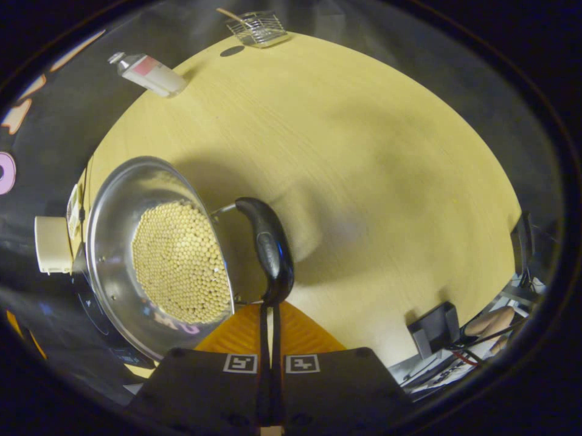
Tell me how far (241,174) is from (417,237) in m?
0.204

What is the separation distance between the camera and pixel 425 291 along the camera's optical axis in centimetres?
16.0

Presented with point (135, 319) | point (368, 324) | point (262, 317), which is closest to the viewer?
point (262, 317)

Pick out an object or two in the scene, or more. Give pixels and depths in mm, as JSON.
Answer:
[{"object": "desk", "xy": [365, 181], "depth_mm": 182}]

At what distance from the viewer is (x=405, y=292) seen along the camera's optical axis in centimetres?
16.5

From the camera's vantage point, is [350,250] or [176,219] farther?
[176,219]

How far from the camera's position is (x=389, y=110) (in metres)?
0.179

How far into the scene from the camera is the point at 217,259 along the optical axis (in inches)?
8.24

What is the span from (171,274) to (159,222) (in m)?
0.084

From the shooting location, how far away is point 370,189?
18.1 cm

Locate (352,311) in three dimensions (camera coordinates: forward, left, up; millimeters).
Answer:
(176, -67, -110)

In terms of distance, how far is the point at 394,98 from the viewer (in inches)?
6.97

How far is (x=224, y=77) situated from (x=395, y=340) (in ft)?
1.644

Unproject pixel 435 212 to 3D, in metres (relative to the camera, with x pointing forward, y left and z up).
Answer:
(0.163, -0.152, 0.008)

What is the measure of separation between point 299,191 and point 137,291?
0.307m

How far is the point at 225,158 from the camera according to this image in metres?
0.218

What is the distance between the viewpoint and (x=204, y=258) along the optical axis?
21.3cm

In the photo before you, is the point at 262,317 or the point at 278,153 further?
the point at 278,153
